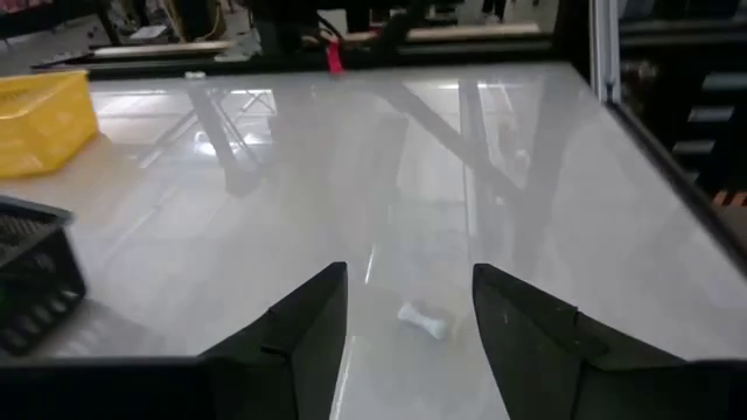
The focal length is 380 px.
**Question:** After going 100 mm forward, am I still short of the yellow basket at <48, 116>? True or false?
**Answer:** True

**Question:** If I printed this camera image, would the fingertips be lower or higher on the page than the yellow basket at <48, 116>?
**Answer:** Lower

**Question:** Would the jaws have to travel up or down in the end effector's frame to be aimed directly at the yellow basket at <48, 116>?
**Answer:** up

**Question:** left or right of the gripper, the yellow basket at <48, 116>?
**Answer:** left

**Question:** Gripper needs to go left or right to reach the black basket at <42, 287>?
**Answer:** left

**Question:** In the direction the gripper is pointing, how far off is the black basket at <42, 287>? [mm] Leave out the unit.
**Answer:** 62

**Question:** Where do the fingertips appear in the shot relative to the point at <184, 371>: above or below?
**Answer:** Above

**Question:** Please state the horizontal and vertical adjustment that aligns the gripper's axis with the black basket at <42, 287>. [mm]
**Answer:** 173 to the left, 41 down

